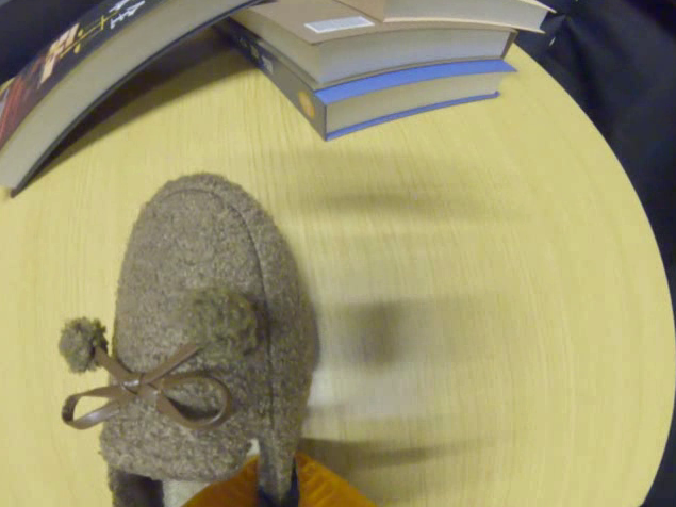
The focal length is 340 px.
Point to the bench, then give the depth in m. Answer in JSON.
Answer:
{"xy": [473, 271], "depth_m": 0.188}

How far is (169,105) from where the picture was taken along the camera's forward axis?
8.86 inches

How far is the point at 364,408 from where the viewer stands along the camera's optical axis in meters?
0.154

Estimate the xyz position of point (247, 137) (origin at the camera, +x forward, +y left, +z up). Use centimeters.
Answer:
(21.3, 5.7, 9.1)

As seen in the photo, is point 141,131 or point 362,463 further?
point 141,131

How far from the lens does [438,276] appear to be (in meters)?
0.185

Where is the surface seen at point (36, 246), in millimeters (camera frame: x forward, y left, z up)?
(174, 210, 18)

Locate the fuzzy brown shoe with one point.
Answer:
(207,334)

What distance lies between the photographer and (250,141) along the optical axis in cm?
21.2

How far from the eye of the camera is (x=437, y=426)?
15.2cm

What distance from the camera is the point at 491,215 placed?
0.204m

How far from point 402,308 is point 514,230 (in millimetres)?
100

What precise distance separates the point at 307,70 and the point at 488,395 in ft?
0.747

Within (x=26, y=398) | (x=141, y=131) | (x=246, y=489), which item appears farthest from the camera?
(x=141, y=131)

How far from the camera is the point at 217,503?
77 millimetres

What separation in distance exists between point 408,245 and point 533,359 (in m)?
0.109

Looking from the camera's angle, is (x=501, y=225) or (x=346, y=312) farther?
(x=501, y=225)

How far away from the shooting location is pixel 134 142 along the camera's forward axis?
21.0 centimetres

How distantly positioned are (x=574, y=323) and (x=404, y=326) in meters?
0.124
